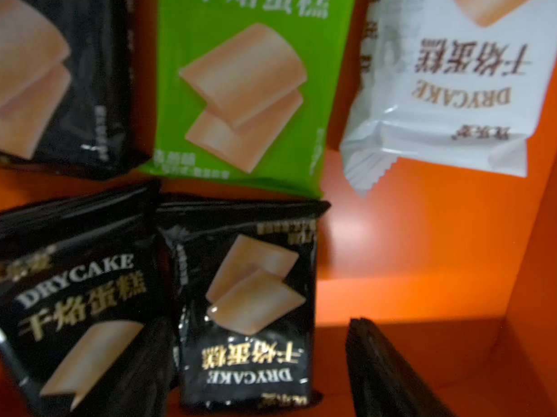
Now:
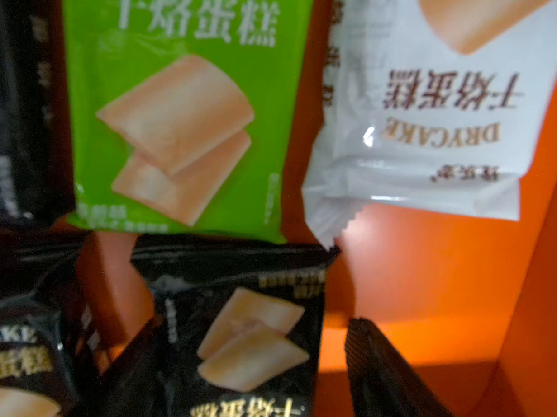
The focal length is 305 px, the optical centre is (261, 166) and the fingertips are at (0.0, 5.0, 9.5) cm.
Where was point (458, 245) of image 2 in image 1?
[473, 201]
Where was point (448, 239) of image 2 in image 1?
[464, 195]
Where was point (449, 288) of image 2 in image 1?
[462, 245]
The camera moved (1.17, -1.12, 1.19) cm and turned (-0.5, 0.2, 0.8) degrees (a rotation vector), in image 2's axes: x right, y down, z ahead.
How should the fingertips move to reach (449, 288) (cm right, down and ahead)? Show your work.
Match in image 1: (462, 245)
Lens distortion: small
With the camera's turn undone = (462, 245) rotated by (0.5, -0.2, -0.8) degrees = (461, 239)
Disparity in y = 239 - 288 = -49 px
Pixels from centre = 239 - 166 = 73 px
Depth = (focal length * move down - pixels from centre * move ahead) / disparity = (305 * (-1.12) - 73 * 1.19) / (-49) = (-341.6 - 86.87) / (-49) = -428.47 / (-49) = 8.7 cm
Right of the camera ≈ 5.4 cm
Down from the camera ≈ 3.3 cm
From the fingertips = (right, down, depth) - fingertips = (5.4, 3.3, 8.7) - (0.0, 5.0, 9.5) = (5.4, -1.7, -0.8) cm
Is that point where the fingertips would close? no
